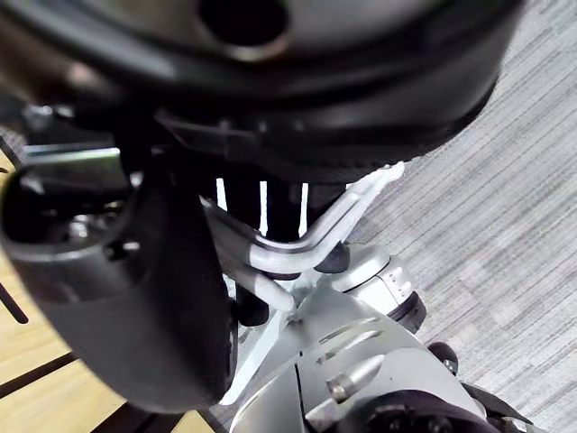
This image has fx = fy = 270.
1. The spot at (x=166, y=395) and the spot at (x=561, y=235): which of them is farther from the lens?
spot at (x=561, y=235)
2. how far is the grey floor near (x=505, y=180) from the spot at (x=166, y=395) in real life
Use metres. Digits only.
0.746
3. Which is farther out, the spot at (x=549, y=390) or the spot at (x=62, y=264)?
spot at (x=549, y=390)
4. The spot at (x=241, y=319) or the spot at (x=526, y=153): which one is farther away from the camera?
spot at (x=526, y=153)
5. Range to the grey floor near (x=505, y=180), in metres? Digits only.
0.602
6. Could you work out the distance between the spot at (x=549, y=390) and the spot at (x=526, y=153), in metres? Digits only.
0.552
7. Camera distance of the spot at (x=557, y=308), in metres? Digits only.
0.606
